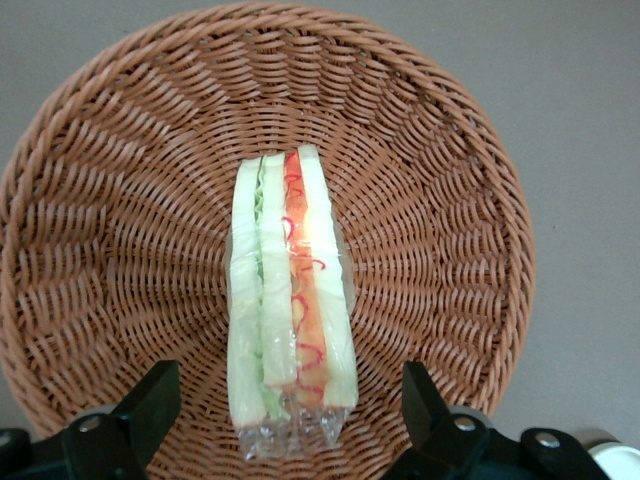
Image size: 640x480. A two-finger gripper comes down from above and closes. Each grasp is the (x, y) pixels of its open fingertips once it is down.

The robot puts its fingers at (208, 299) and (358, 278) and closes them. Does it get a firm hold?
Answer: Yes

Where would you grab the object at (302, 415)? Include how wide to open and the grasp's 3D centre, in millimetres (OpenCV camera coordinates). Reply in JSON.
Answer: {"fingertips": [[204, 287], [361, 275]], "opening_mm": 69, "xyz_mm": [-17, 16, 169]}

